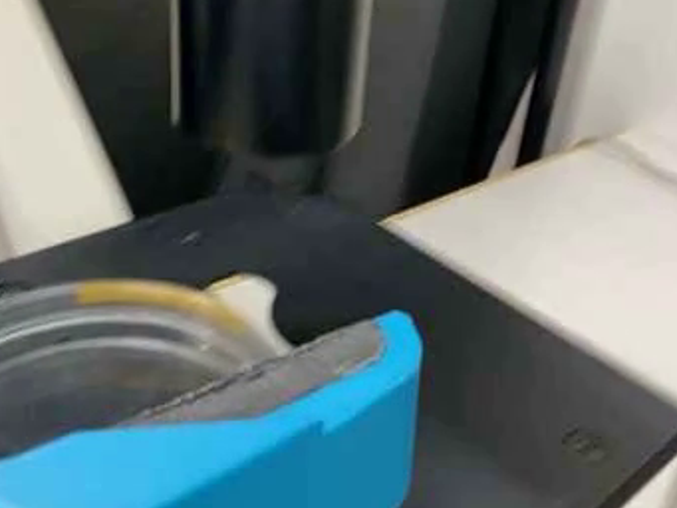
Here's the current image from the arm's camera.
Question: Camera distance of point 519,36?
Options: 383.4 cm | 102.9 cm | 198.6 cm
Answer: 102.9 cm

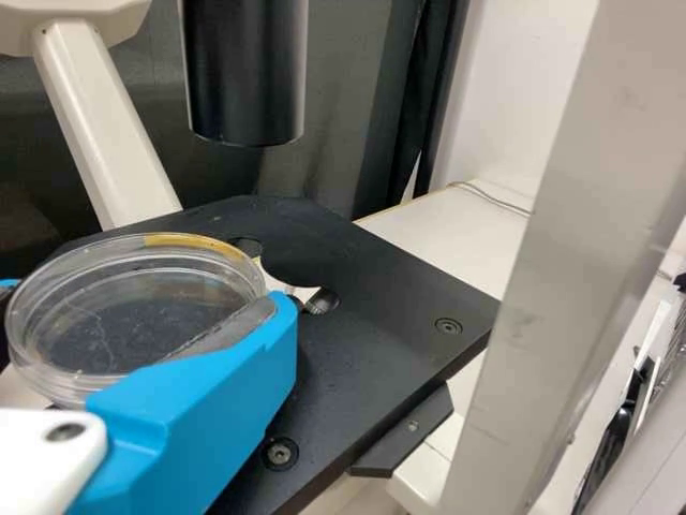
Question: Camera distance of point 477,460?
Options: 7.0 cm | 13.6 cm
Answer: 13.6 cm

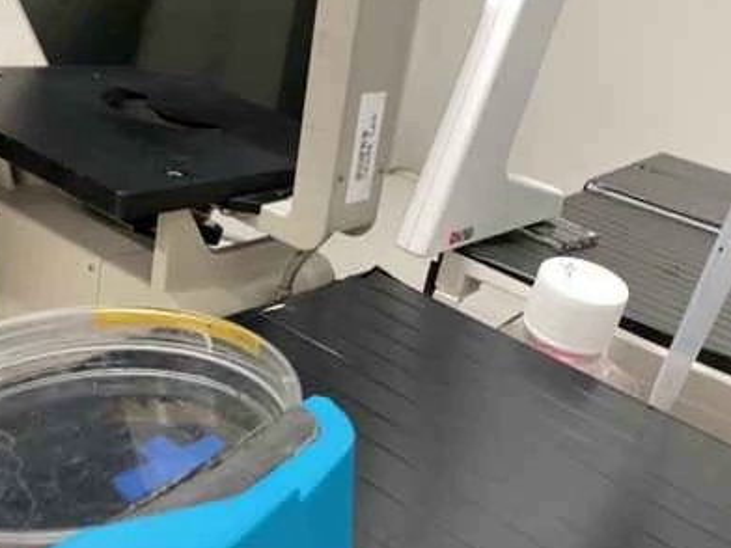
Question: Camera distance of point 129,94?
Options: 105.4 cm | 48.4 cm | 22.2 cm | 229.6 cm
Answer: 48.4 cm

